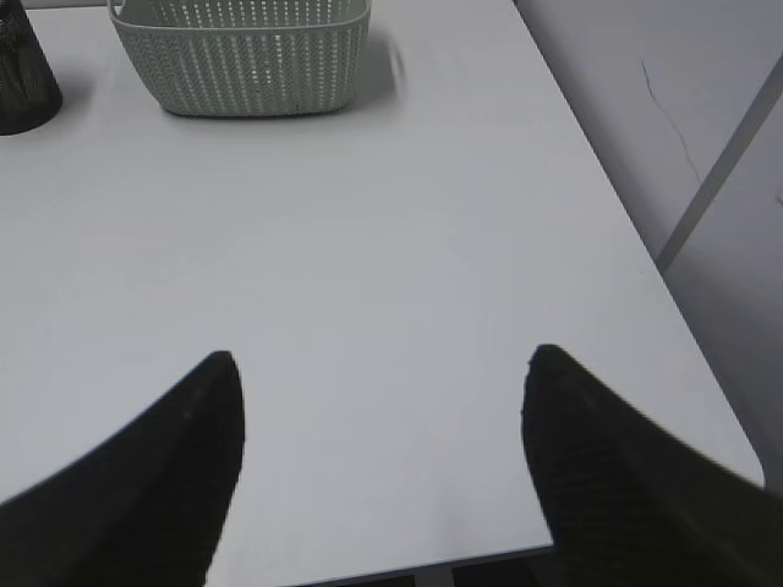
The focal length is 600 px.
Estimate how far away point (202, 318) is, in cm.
38.4
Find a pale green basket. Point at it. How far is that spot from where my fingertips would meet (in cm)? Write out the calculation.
Where the fingertips would meet: at (387, 397), depth: about 12.1 cm
Pale green basket: at (211, 58), depth: about 45.2 cm
Forward = object depth - fingertip depth = 45.2 - 12.1 = 33.1 cm
Right of the fingertips: about -13.5 cm
Down from the fingertips: about -18.5 cm
Straight-line distance = sqrt(forward^2 + right^2 + down^2) = sqrt(33.1^2 + (-13.5)^2 + (-18.5)^2) = 40.3 cm
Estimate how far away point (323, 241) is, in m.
0.427
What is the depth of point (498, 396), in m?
0.359
